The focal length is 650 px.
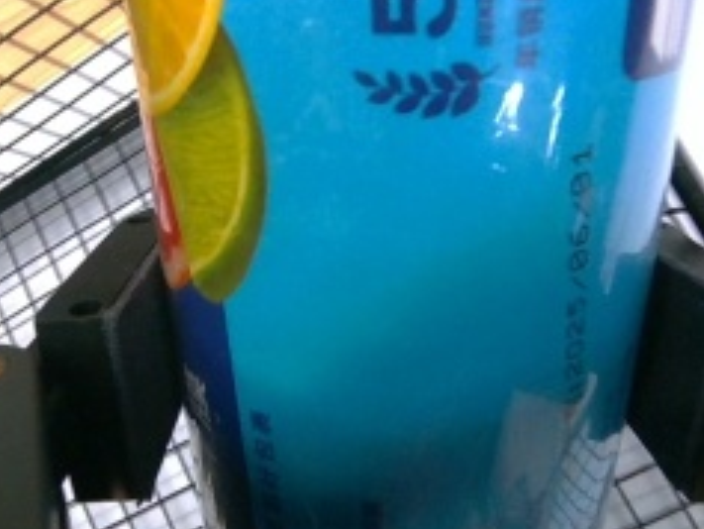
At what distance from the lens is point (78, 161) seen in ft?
0.696

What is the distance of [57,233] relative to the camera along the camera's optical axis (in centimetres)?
21.4

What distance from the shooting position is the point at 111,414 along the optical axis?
7.7cm

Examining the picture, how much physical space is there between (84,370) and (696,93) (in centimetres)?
17.4

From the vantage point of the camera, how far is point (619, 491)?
17.5 centimetres

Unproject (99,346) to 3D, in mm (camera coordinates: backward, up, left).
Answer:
(-73, -9, 29)

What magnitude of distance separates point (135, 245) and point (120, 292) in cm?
1.3

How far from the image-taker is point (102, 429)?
0.077m

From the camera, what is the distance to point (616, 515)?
17.5 centimetres

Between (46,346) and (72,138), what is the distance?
0.161 metres

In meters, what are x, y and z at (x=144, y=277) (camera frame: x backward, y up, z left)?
(-0.082, -0.002, 0.027)

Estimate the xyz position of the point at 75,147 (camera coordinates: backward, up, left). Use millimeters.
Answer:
(-212, 39, 91)

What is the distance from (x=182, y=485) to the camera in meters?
0.201

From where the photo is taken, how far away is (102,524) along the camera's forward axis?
20.5 cm

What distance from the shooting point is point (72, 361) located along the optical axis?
0.242 feet
